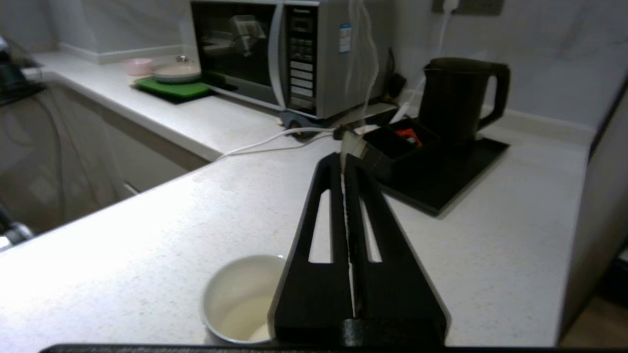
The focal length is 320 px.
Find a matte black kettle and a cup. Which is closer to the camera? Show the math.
Matte black kettle: pixel (457, 75), depth ≈ 58.7 cm
Cup: pixel (238, 292), depth ≈ 28.1 cm
Depths: 28.1 < 58.7
Closer: cup
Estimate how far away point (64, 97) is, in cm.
122.0
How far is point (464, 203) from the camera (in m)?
0.537
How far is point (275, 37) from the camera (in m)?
0.709
